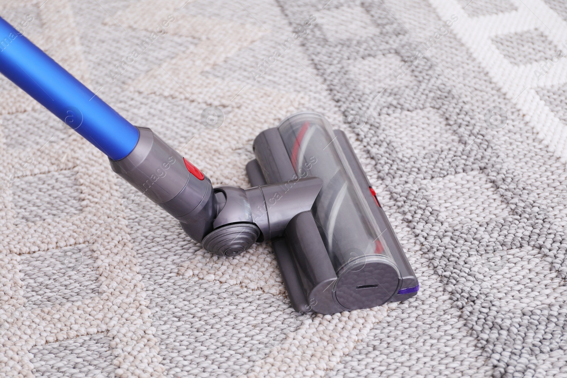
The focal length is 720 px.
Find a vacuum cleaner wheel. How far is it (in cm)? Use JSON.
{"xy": [231, 239], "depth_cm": 76.0}
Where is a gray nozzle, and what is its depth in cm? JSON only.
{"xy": [169, 183], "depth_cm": 70.6}
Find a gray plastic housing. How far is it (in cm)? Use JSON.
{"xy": [311, 237], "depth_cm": 74.9}
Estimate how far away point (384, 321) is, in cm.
75.5
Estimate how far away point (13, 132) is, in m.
0.962
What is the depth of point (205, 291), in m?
0.784
